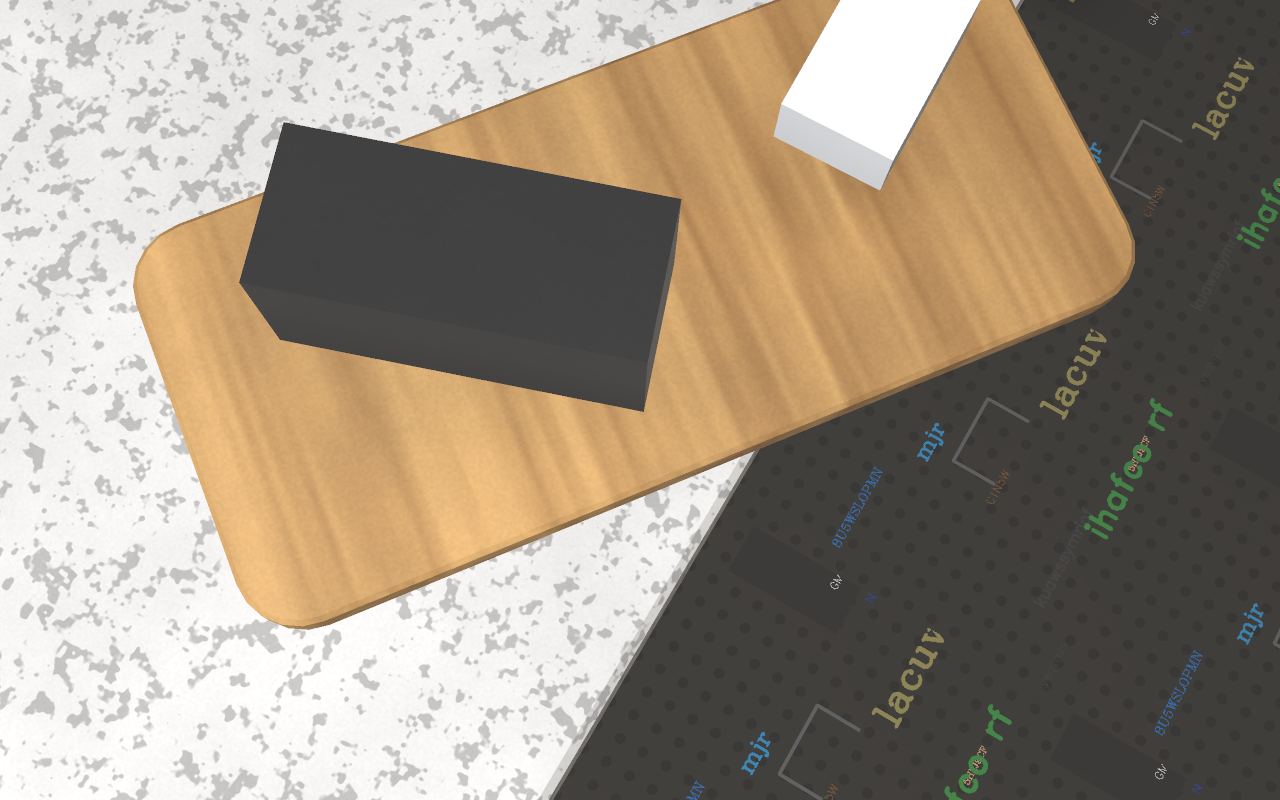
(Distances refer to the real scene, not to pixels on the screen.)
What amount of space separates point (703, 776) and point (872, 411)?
296 mm

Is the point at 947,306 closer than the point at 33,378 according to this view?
Yes

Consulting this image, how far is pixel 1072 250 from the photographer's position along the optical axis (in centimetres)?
31.1

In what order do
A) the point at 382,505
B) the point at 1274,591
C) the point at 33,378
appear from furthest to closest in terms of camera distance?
the point at 1274,591 > the point at 33,378 > the point at 382,505

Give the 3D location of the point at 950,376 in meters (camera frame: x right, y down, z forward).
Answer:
(0.234, -0.018, 1.198)

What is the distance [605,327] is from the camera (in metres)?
0.269

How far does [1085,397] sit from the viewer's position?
3.923 ft

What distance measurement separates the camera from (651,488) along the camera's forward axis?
30.0cm

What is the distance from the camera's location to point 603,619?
1.212ft

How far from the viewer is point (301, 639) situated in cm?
36.7

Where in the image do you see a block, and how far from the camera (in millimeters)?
[463,265], 272 millimeters

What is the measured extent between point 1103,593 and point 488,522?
0.946 m

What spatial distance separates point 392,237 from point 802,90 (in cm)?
8.5

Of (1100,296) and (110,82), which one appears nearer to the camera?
(1100,296)

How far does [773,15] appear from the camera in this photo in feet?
1.057

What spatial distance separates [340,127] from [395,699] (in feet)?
0.468

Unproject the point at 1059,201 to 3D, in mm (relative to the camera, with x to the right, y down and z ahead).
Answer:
(83, -39, 313)

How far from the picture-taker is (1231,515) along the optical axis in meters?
1.175
